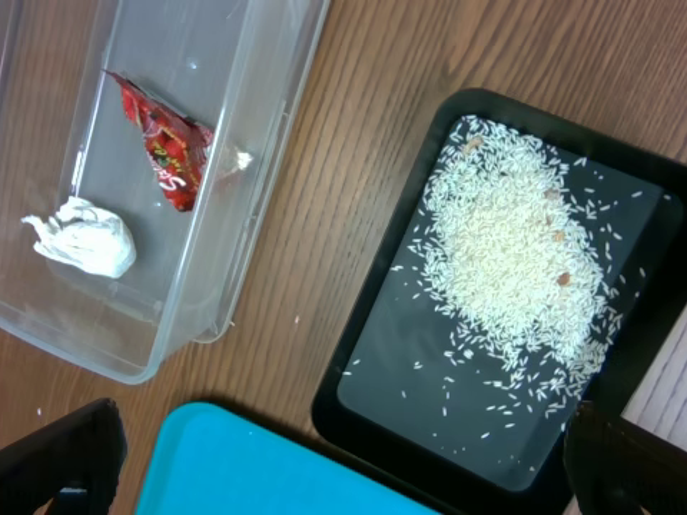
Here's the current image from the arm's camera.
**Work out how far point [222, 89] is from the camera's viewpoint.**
0.369 m.

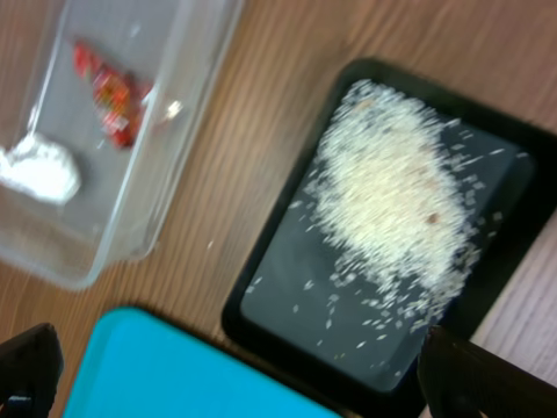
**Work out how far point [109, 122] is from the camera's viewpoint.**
0.313 m.

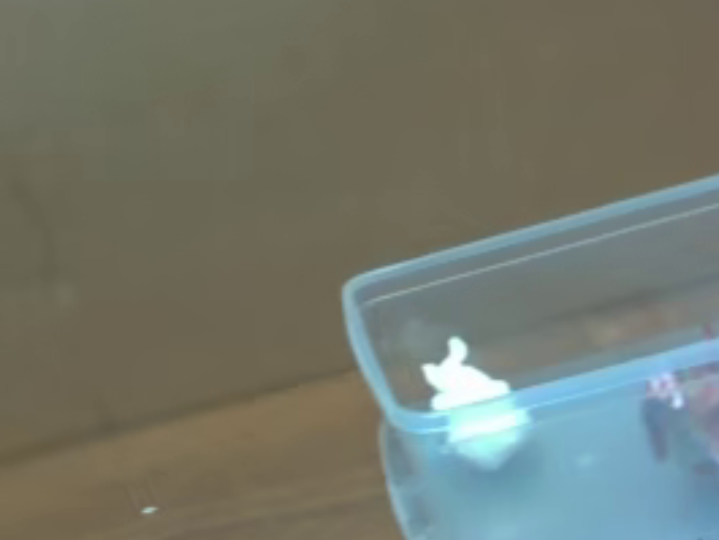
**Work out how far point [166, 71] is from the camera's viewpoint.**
0.569 m.

